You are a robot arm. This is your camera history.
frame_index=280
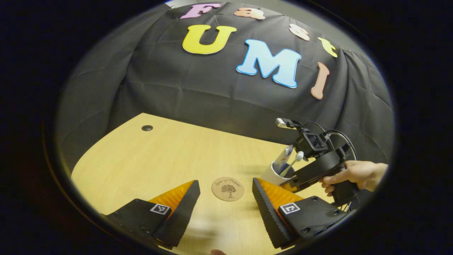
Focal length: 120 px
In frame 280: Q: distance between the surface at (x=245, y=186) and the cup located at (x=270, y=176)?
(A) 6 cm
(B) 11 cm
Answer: B
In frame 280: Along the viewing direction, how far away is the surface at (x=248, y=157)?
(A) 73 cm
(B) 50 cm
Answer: B
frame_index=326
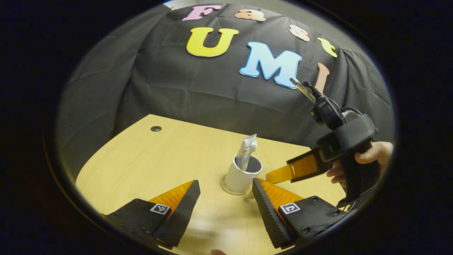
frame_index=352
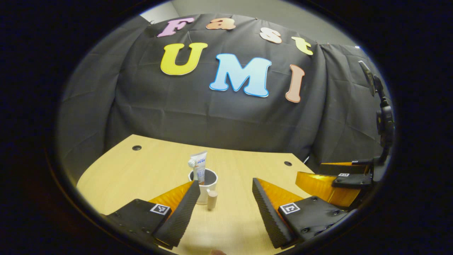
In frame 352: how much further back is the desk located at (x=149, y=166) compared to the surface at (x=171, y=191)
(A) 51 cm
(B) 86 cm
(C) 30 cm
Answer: C
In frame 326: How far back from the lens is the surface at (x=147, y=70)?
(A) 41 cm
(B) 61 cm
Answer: B
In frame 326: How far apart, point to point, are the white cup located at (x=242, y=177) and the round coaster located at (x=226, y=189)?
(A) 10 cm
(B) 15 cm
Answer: A
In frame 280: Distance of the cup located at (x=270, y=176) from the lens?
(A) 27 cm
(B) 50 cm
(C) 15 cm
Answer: A
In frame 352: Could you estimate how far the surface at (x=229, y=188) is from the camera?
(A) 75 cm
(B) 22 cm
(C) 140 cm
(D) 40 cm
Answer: D
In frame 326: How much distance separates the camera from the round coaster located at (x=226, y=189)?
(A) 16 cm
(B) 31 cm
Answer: B
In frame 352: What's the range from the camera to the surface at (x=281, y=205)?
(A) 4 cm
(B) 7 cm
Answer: B
